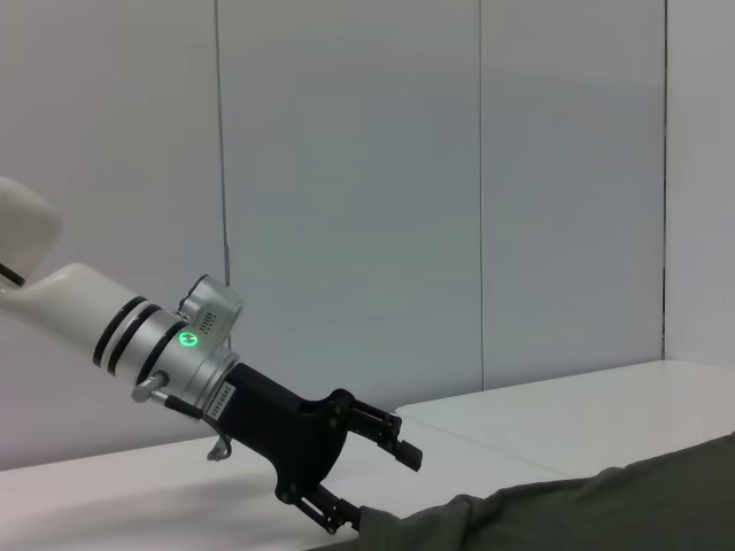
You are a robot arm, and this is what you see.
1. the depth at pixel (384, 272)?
97.8 cm
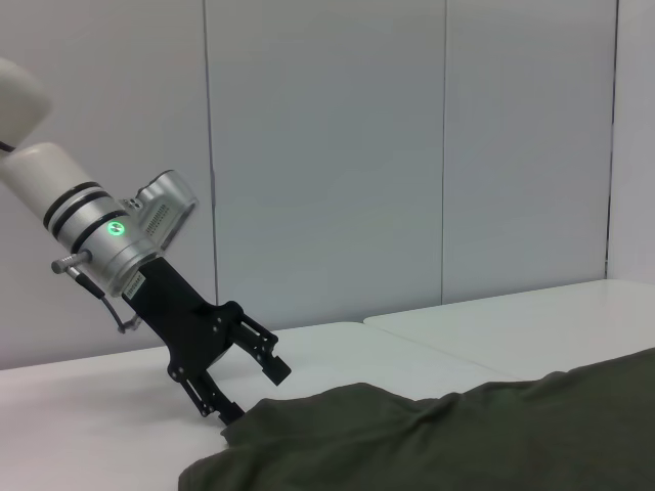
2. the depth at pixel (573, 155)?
119.0 cm
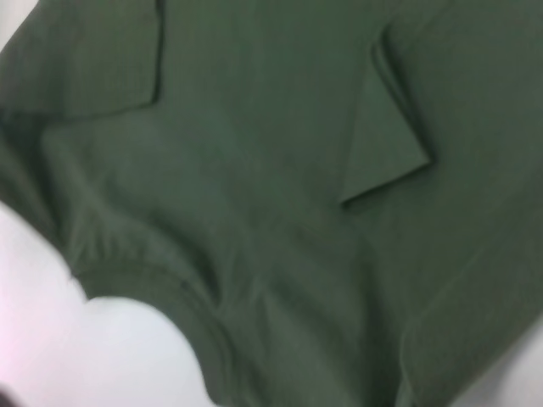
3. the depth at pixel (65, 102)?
43.1 cm
